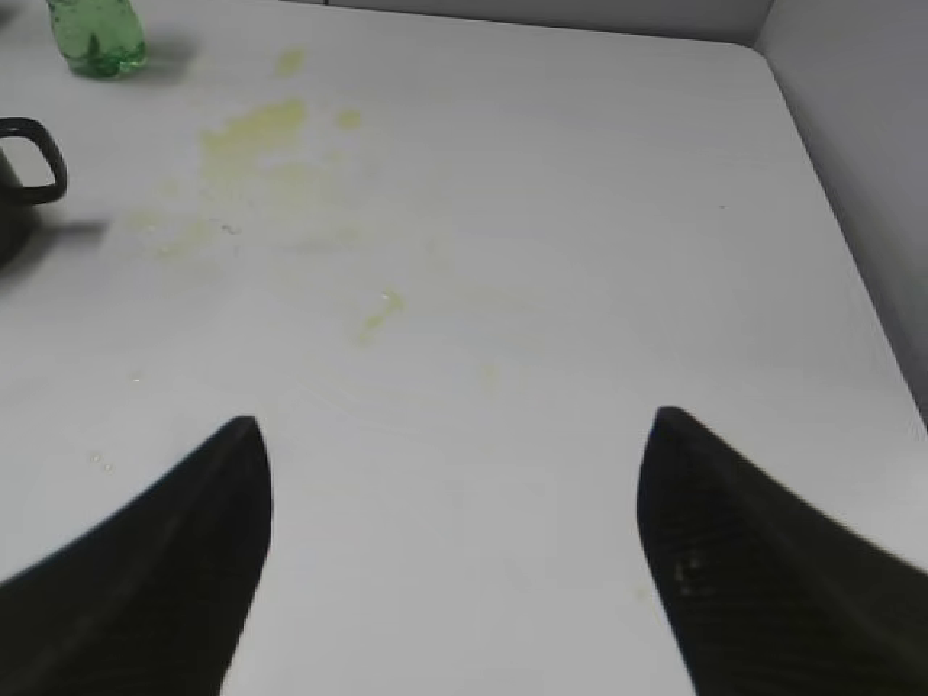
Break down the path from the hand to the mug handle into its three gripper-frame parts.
225 millimetres to the left, then 8 millimetres up, then 297 millimetres forward.
